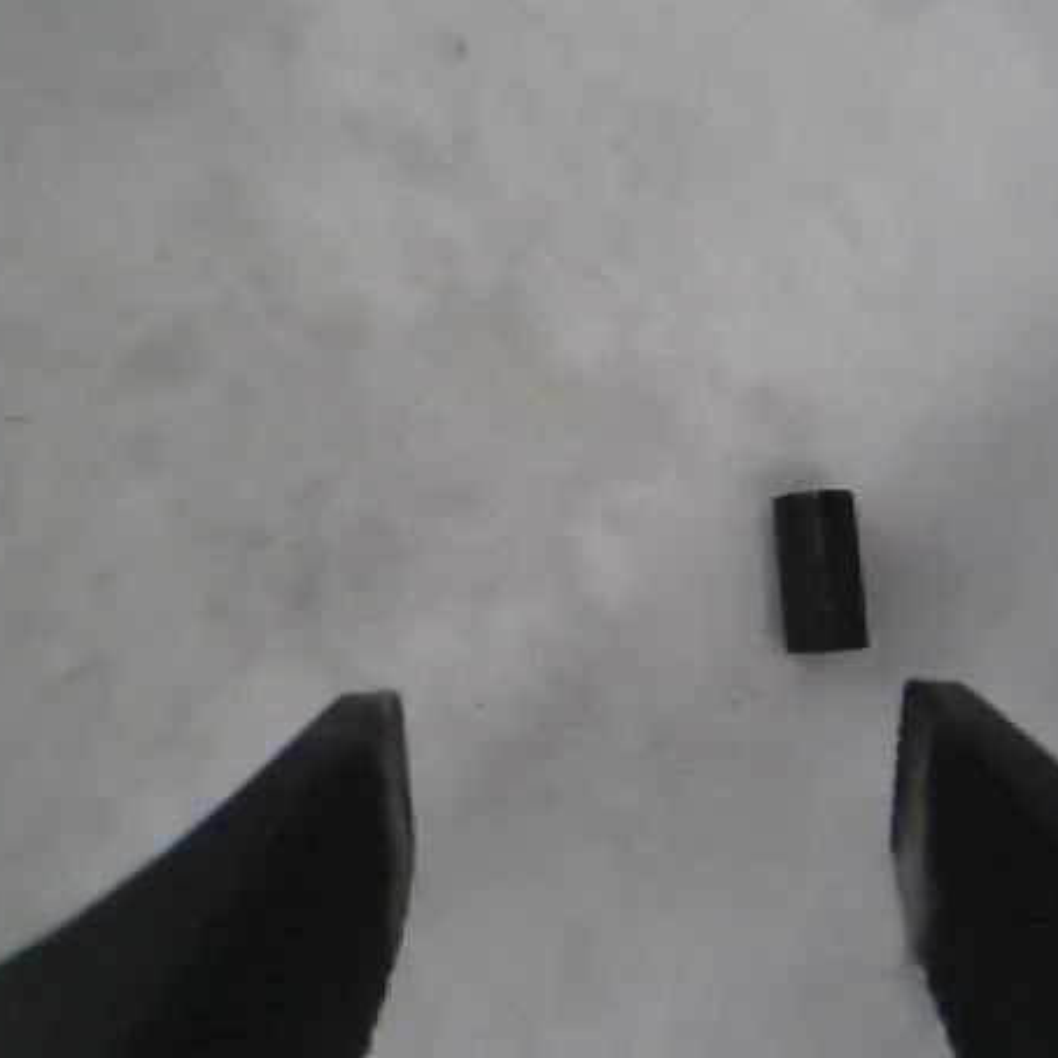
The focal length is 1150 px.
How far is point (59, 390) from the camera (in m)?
0.23
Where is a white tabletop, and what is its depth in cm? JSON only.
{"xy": [360, 290], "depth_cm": 25.3}
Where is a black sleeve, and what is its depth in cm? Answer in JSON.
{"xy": [816, 572], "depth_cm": 25.5}
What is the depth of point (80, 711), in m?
0.22
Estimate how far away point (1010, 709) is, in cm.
27.6
